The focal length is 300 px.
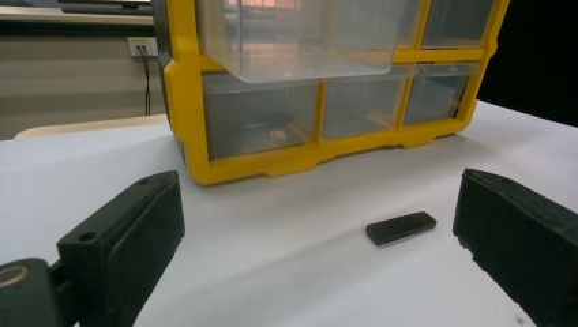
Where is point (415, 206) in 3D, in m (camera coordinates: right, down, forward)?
(0.118, 0.040, 0.277)

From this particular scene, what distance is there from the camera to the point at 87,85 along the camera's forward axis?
4.027 ft

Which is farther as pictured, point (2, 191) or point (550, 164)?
point (550, 164)

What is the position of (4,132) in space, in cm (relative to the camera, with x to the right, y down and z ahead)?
(-113.2, -12.3, 117.0)

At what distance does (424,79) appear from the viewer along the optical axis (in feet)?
1.194

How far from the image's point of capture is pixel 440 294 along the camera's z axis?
7.64 inches

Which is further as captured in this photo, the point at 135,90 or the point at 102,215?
the point at 135,90

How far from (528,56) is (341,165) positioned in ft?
2.909

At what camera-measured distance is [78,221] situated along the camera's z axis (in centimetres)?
23.0

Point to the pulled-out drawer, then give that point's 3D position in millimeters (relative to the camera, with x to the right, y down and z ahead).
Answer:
[300,41], at (7, -74, 179)

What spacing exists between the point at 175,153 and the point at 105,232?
292mm

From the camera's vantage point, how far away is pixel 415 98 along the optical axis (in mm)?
372

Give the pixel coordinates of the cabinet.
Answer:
(327, 82)

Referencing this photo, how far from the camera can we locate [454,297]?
193 millimetres

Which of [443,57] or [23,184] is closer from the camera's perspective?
[23,184]

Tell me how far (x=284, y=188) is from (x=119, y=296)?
230 millimetres

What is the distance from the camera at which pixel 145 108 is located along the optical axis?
4.513ft

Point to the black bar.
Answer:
[400,228]

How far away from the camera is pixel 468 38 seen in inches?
14.40

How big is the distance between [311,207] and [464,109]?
0.299 m
